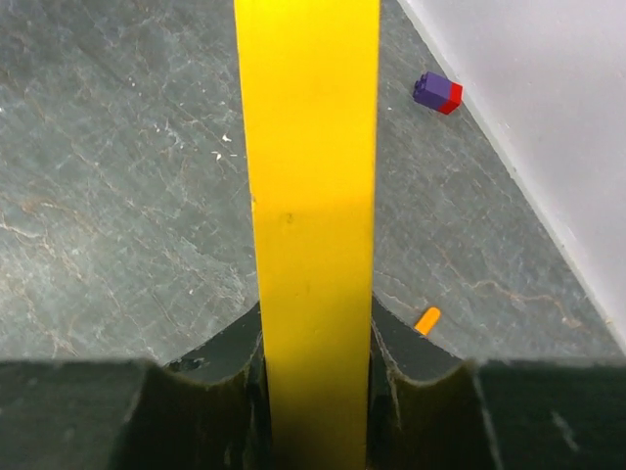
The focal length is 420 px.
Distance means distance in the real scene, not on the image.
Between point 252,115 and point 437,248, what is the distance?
526 mm

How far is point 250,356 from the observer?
8.0cm

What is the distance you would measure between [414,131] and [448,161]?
0.065 m

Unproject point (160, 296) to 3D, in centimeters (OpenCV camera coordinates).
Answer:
(-15.6, 6.3, 43.8)

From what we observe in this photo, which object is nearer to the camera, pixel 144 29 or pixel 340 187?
pixel 340 187

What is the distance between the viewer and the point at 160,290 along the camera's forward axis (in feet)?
1.441

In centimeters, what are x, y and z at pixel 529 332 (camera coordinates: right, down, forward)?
(30.0, 13.5, 57.3)

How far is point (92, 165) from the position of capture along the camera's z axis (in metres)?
0.443

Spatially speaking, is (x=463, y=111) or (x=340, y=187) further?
(x=463, y=111)

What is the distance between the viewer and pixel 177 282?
1.464ft

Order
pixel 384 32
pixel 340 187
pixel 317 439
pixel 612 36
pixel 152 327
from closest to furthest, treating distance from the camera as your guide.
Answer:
pixel 340 187, pixel 317 439, pixel 152 327, pixel 612 36, pixel 384 32

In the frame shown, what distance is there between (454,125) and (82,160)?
48.6 cm

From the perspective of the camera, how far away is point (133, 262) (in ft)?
1.425

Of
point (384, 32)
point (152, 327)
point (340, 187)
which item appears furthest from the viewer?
point (384, 32)

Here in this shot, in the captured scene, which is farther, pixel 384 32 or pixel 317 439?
pixel 384 32

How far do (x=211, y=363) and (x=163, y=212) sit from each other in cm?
40.9

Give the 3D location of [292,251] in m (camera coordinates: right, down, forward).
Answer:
(-0.003, 0.003, 0.072)

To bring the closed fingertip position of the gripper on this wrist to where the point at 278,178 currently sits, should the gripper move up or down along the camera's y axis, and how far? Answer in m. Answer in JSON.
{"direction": "up", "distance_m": 0.026}

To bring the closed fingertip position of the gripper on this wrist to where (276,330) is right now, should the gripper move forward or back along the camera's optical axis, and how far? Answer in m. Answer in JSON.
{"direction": "back", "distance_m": 0.071}

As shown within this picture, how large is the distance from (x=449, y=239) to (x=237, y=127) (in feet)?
1.022

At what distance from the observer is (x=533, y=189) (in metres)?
0.628

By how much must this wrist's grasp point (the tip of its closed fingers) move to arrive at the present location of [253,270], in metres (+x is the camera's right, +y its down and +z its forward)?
(-0.068, 0.023, 0.325)

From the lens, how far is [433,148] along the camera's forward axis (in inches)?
23.36

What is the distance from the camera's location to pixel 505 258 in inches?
23.15

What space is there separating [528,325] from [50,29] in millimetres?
694

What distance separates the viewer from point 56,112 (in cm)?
44.8

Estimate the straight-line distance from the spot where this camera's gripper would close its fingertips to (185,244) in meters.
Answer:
0.334
